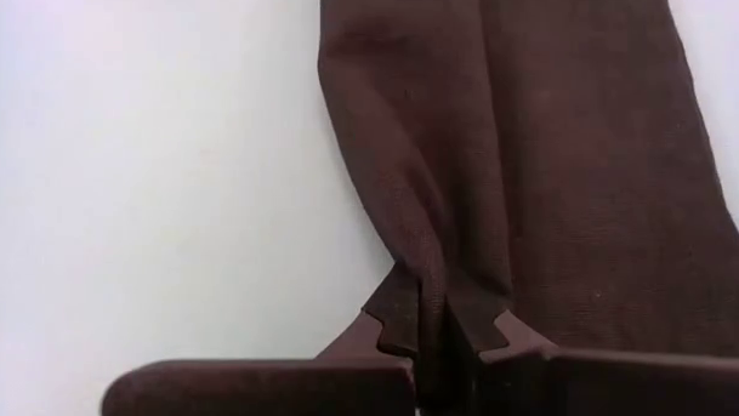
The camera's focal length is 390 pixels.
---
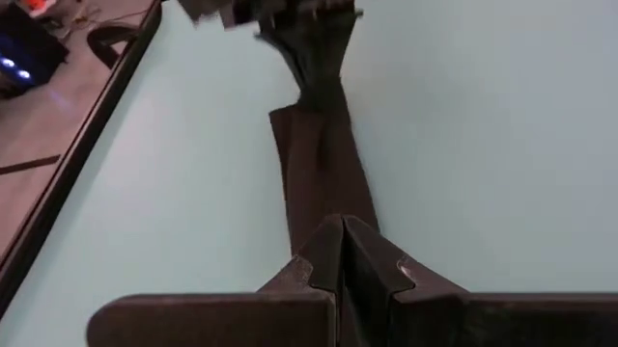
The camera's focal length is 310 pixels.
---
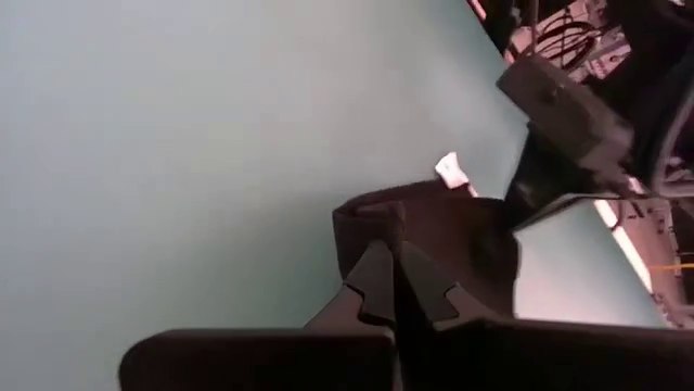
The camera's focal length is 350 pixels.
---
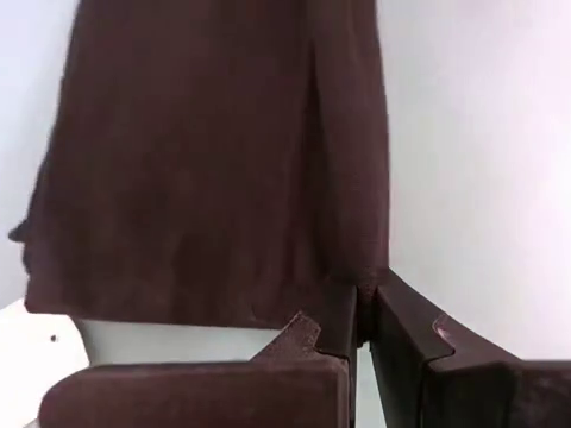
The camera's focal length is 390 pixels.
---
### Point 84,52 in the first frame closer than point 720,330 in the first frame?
No.

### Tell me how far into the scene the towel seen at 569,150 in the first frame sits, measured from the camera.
12.7 cm.

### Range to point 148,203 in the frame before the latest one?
14.9 cm.

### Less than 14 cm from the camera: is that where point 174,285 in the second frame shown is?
No.

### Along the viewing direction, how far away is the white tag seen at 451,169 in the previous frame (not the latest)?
30.0 cm.

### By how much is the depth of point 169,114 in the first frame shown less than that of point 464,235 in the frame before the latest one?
10.1 cm.

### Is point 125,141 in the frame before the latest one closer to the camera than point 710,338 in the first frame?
No.

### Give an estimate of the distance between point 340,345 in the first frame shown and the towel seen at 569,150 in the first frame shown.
10.4 cm.

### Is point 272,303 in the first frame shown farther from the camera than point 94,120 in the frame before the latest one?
No.

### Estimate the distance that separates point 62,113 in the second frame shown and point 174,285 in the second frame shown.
279.4 cm.

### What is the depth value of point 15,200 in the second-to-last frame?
12.3 cm.

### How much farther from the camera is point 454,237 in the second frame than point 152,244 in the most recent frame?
5.2 cm.

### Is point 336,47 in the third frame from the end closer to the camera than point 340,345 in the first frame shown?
No.

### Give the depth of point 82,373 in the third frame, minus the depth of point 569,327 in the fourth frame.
-4.7 cm.

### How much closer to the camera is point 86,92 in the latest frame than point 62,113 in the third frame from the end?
217.3 cm.

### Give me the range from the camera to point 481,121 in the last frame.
19.1 cm.

